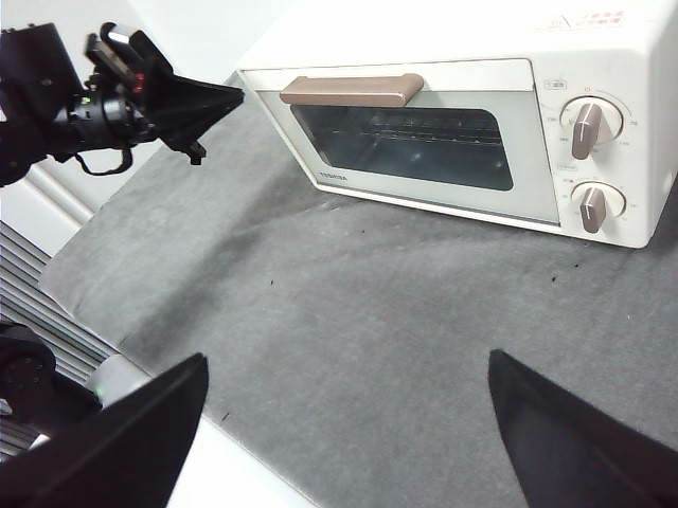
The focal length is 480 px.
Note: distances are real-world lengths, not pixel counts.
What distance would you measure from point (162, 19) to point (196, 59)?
0.143m

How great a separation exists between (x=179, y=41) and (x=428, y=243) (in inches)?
52.92

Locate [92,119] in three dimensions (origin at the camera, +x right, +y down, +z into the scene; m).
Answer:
(-0.238, -0.125, 0.449)

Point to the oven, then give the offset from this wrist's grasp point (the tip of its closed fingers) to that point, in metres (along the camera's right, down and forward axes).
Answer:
(593,52), offset (0.137, -0.142, 0.146)

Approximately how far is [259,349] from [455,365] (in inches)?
8.35

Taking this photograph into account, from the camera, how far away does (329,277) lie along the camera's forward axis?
0.531 meters

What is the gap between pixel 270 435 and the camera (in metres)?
0.440

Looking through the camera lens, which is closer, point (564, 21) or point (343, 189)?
point (564, 21)

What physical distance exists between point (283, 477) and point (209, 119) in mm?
346

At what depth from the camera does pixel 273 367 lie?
0.486 m

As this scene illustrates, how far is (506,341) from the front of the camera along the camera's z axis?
15.80 inches

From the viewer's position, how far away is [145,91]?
17.17 inches

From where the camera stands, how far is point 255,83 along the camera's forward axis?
486 mm

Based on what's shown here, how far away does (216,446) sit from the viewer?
460 mm

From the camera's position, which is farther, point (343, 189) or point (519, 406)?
point (343, 189)

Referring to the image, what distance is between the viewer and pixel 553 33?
0.289 meters

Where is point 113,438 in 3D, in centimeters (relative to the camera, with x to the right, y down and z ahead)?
(-4.0, 3.2, 8.1)
